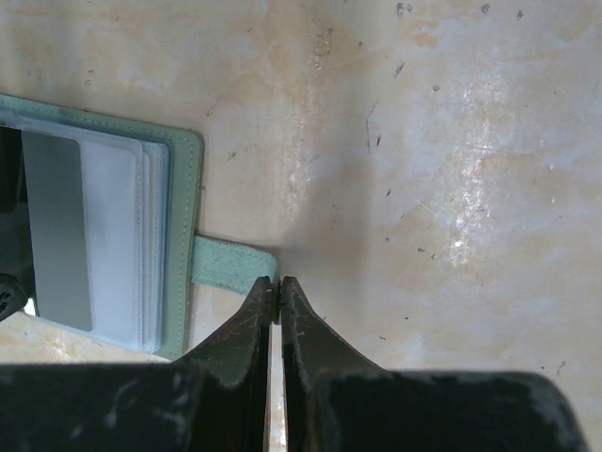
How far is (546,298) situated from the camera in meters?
0.149

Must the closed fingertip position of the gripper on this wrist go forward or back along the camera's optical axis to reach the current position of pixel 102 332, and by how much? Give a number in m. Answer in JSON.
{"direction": "forward", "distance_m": 0.032}

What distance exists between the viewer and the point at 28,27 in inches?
5.86

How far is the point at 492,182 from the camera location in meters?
0.139

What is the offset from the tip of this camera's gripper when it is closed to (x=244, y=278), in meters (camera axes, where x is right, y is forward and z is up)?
(-0.016, 0.019, 0.000)

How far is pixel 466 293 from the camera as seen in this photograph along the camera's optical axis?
0.154 m

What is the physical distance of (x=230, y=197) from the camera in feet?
0.516

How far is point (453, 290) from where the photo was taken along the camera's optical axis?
0.154 meters

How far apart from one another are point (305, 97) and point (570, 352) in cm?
13.7

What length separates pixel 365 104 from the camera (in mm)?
138

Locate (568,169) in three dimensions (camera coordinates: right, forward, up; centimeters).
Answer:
(8.7, 13.4, 1.8)

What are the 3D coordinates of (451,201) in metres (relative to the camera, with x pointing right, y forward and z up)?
(0.052, 0.144, 0.009)

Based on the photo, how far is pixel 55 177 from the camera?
15.8cm

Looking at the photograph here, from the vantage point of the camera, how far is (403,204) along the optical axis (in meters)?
0.147

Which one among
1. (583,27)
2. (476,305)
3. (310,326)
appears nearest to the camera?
(310,326)

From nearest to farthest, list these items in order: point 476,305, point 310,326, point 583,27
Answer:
point 310,326 → point 583,27 → point 476,305

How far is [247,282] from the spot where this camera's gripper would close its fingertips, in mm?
24

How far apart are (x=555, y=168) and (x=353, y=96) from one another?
0.070 meters

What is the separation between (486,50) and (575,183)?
0.052 meters

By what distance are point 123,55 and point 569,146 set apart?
15.6 centimetres

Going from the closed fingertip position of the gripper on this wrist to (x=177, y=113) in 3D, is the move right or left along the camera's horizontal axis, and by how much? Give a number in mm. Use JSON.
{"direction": "left", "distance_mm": 38}

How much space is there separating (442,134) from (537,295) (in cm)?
6.9

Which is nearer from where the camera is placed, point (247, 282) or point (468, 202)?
point (468, 202)

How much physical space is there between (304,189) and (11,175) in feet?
0.392

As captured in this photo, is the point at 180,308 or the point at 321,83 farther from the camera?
the point at 180,308

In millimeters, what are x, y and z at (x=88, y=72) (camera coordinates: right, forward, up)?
(-80, 151, 58)

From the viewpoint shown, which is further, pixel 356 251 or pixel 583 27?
pixel 356 251
